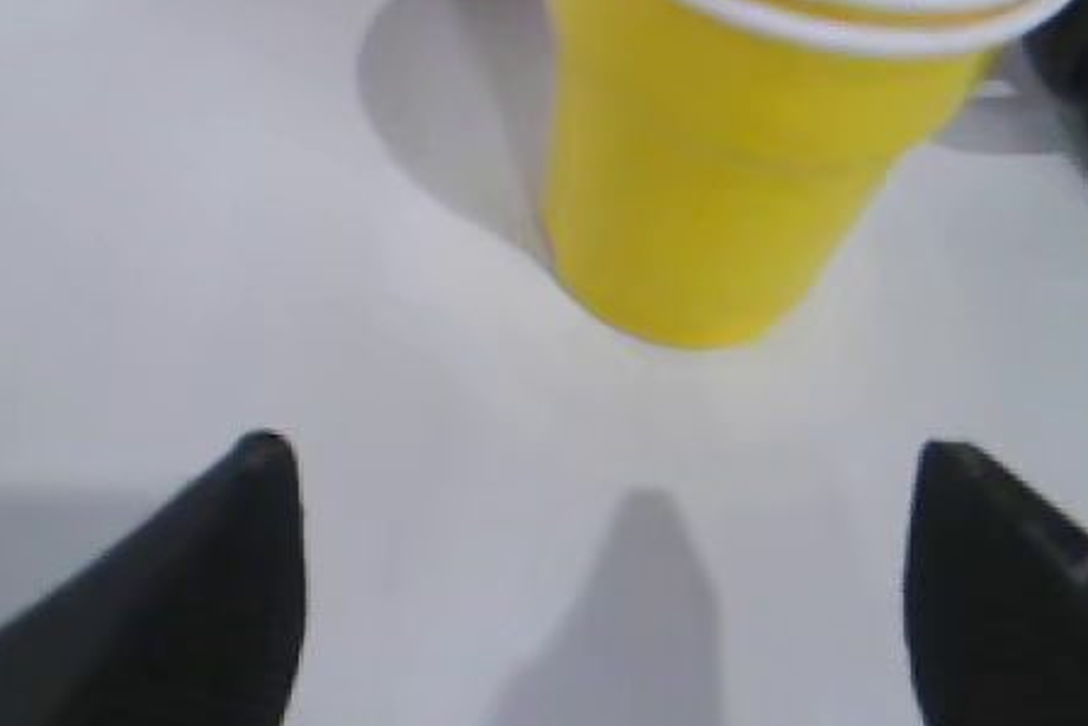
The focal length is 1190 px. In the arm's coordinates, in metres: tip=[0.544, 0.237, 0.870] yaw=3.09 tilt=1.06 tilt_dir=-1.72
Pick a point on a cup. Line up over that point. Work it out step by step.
Cup: pixel (722, 176)
Going straight down, the gripper lands at: (537, 696)
Error right in the image ≈ 0.016 m
Error up in the image ≈ 0.053 m
Image right, in the arm's axes = (cos(yaw), sin(yaw)) = (cos(3.09), sin(3.09)) = (-0.999, 0.052)
Image up, in the arm's axes = (-sin(yaw), cos(yaw)) = (-0.052, -0.999)
Move = error right * image right + error up * image up = 0.016 * (-0.999, 0.052) + 0.053 * (-0.052, -0.999) = (-0.019, -0.052) m
Goal = tip + move = (0.544, 0.237) + (-0.019, -0.052) = (0.525, 0.185) m
Length of the move = sqrt((-0.019)^2 + (-0.052)^2) = 0.055 m
Lined up before moving (within 0.02 m)? 0.055 >= 0.02, so no
